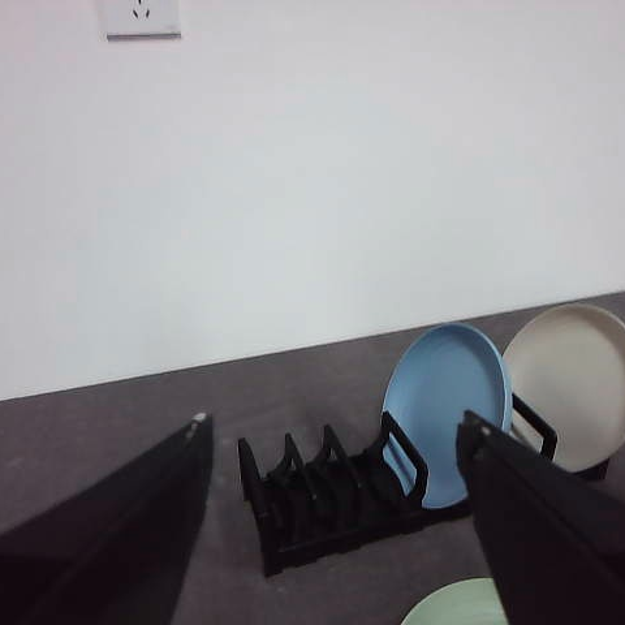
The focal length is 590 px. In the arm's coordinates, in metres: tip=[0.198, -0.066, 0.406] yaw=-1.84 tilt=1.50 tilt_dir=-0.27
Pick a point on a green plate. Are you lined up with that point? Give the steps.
Green plate: at (470, 602)
Spot straight below the gripper: below the picture
Gap right in the picture ~ 0.018 m
Gap up in the picture ~ -0.051 m (as if seen from straight overhead; perspective puts the point's pixel above the landing spot)
Picture right, in the arm's axes = (cos(yaw), sin(yaw)) = (cos(-1.84), sin(-1.84)) = (-0.266, -0.964)
Picture up, in the arm's axes = (-sin(yaw), cos(yaw)) = (0.964, -0.266)
Move = gap right * picture right + gap up * picture up = 0.018 * (-0.266, -0.964) + (-0.051) * (0.964, -0.266) = (-0.054, -0.004) m
Target = tip + move = (0.198, -0.066) + (-0.054, -0.004) = (0.144, -0.070) m
Distance to move = sqrt((-0.054)**2 + (-0.004)**2) = 0.054 m
Lined up (within 0.02 m)? 0.054 >= 0.02, so no
